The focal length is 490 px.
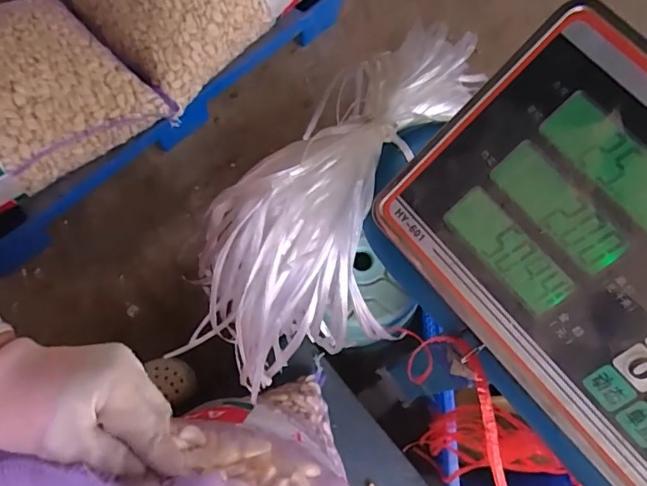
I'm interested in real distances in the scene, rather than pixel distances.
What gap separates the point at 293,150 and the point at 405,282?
0.128 metres

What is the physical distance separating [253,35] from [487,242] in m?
1.031

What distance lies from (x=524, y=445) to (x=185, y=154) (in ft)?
3.487

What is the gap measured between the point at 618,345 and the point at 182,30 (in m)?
1.037

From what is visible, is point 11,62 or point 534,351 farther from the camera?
point 11,62

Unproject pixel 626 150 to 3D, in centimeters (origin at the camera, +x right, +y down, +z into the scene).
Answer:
(14.0, -4.3, 22.9)

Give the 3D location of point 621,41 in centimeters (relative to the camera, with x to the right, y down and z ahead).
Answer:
(13.5, -9.2, 22.5)

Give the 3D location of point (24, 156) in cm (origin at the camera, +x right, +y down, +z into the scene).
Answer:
(-56.2, -16.2, 93.0)

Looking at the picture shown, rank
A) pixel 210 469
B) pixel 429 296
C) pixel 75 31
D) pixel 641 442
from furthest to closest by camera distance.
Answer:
1. pixel 75 31
2. pixel 210 469
3. pixel 429 296
4. pixel 641 442

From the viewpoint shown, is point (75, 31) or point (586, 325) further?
point (75, 31)

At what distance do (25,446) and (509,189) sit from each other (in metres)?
0.309

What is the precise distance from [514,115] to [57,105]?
0.946 metres

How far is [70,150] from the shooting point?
3.264 feet

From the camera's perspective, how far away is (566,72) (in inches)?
9.24

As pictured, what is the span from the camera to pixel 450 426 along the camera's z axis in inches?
29.94

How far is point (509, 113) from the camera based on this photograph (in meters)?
0.246

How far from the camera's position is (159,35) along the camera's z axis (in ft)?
3.430

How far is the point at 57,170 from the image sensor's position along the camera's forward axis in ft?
3.341

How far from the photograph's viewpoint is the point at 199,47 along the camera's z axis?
41.69 inches

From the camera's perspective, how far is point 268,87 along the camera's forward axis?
4.416ft

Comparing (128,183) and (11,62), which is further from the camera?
(128,183)

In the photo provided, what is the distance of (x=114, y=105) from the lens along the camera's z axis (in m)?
0.994

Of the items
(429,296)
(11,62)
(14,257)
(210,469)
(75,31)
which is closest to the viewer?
(429,296)
